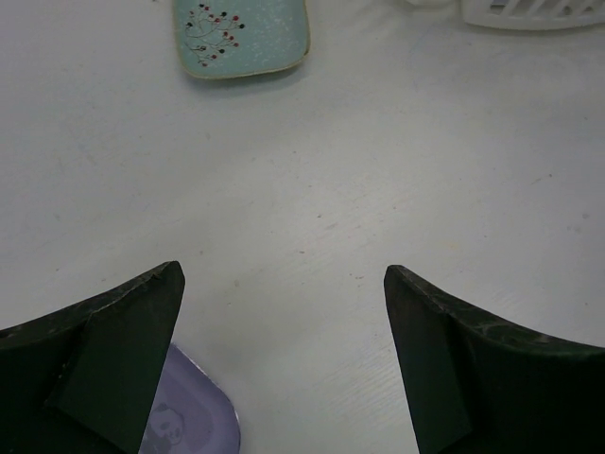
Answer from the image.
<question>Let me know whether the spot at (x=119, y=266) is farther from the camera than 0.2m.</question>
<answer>yes</answer>
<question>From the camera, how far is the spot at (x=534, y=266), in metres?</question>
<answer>0.33m</answer>
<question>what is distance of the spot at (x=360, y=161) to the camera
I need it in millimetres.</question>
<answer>361mm</answer>
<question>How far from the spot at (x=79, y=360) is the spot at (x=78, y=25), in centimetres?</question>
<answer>46cm</answer>
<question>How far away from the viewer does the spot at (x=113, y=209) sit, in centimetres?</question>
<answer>36cm</answer>
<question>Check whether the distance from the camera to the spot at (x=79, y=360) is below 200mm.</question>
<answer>yes</answer>
